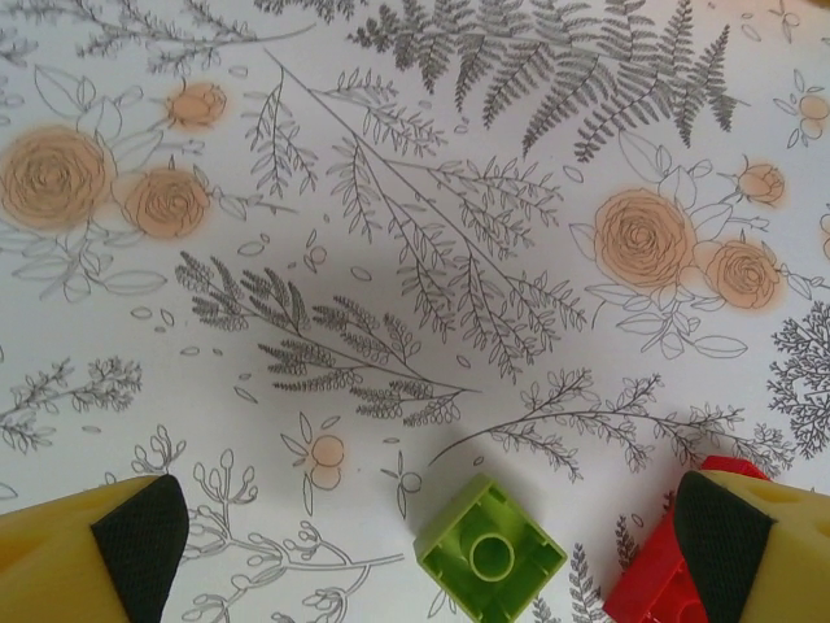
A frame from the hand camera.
(1) Does a forward translation of 0.017 metres carry the gripper's fingertips past the point level with the light green lego at (490, 554)? Write 1 for yes and 0 for no.
Solution: 0
(2) Horizontal direction for moving the red brick at (649, 587) to the light green lego at (490, 554)? (left/right)
Solution: Left
